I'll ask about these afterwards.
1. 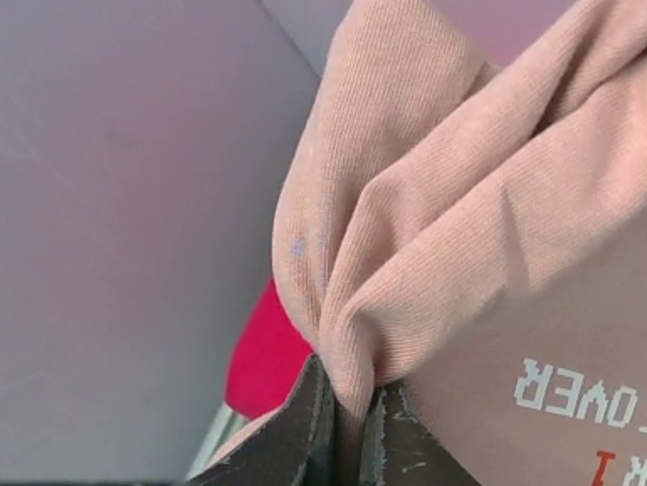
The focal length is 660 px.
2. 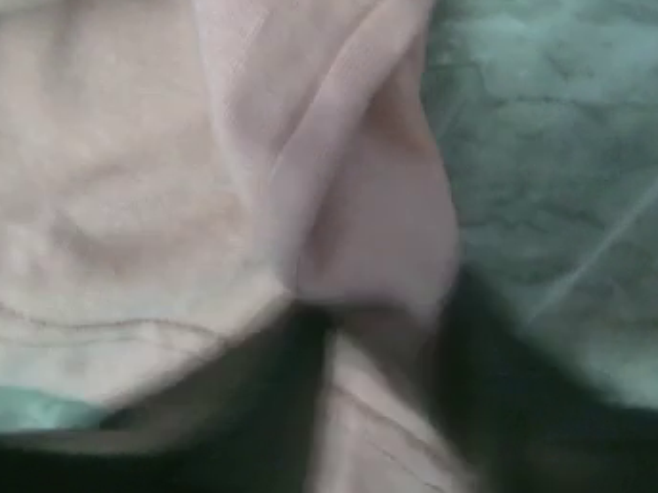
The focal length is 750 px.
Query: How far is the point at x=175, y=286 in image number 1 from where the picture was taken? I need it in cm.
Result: ~42 cm.
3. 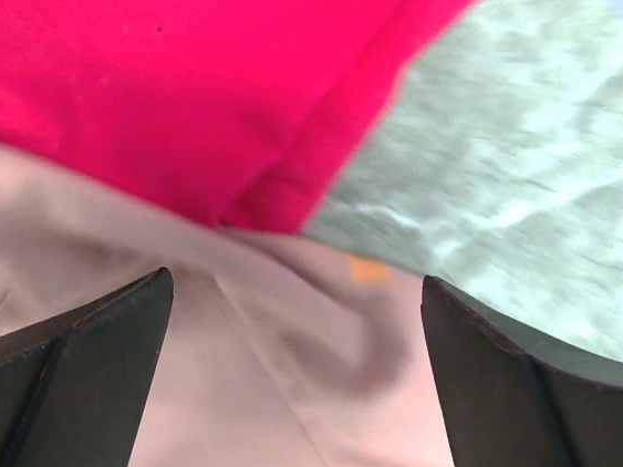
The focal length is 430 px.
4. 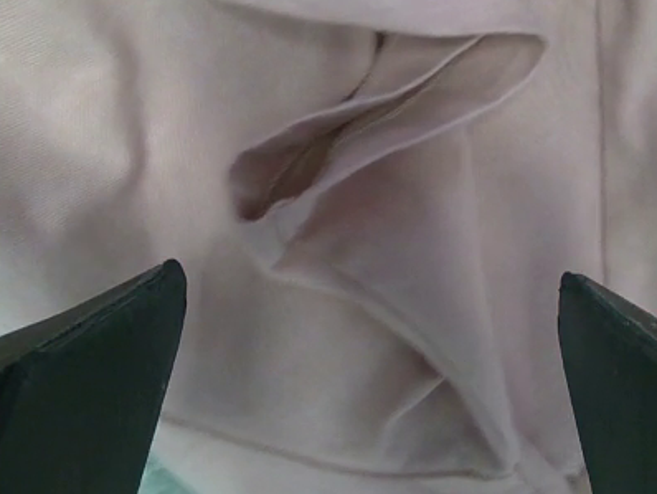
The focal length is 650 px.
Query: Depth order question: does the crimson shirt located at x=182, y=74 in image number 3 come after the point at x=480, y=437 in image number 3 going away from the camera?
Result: Yes.
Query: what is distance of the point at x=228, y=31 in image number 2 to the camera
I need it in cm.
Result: ~12 cm.
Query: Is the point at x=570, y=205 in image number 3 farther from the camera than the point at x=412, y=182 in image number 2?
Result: Yes.
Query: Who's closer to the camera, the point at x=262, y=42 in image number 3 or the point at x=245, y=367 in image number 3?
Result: The point at x=262, y=42 in image number 3.
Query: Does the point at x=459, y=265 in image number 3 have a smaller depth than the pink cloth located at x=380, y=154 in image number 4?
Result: No.
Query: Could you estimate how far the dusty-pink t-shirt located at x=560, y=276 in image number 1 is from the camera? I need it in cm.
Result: ~13 cm.
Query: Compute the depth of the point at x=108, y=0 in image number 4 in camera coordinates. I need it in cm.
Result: ~16 cm.
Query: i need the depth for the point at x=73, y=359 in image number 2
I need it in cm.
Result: ~17 cm.
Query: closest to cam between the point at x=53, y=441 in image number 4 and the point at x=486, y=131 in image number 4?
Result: The point at x=53, y=441 in image number 4.
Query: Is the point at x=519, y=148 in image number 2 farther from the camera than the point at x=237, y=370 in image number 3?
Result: No.
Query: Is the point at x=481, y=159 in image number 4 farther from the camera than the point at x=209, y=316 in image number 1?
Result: No.
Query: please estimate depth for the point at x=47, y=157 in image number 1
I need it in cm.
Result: ~34 cm.
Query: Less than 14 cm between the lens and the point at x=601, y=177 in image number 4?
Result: No.
